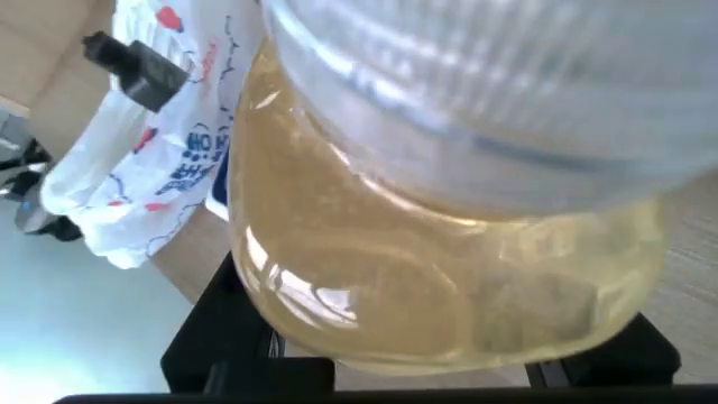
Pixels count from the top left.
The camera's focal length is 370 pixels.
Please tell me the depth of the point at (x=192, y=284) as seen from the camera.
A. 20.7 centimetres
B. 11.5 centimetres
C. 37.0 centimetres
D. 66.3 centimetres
C
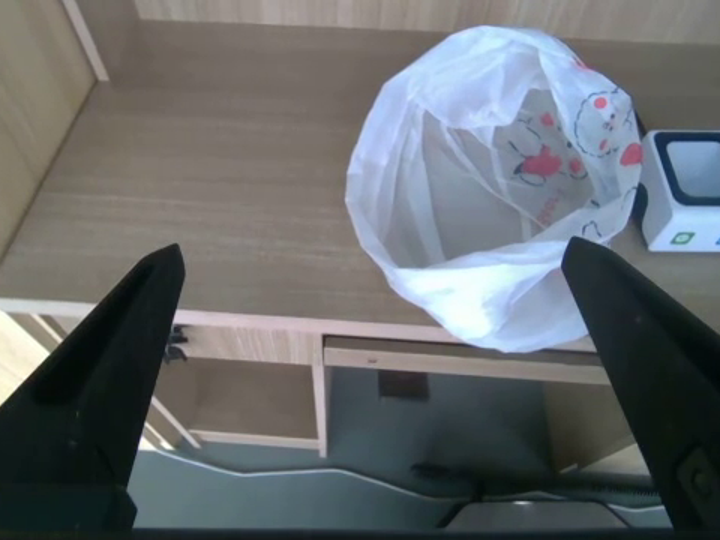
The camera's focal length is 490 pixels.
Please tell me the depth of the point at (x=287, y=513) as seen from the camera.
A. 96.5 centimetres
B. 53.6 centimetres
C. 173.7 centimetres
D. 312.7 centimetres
A
